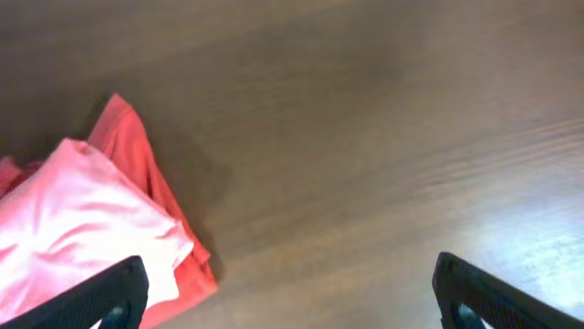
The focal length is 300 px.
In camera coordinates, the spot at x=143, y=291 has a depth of 9.4 cm.
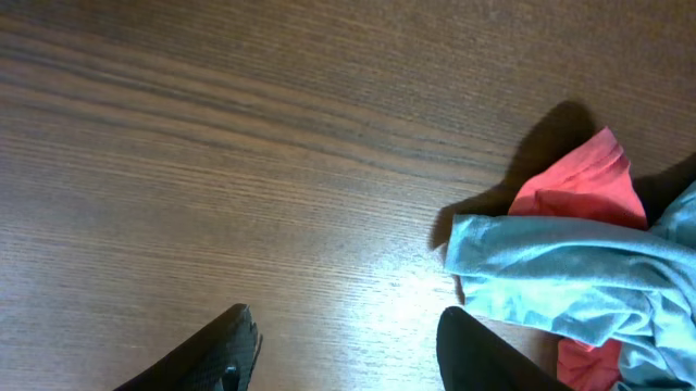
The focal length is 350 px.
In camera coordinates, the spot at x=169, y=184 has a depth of 18.4 cm.
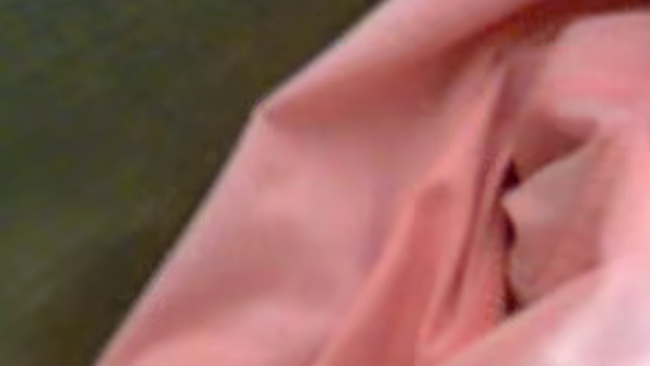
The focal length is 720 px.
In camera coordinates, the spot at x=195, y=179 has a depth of 12.0 cm.
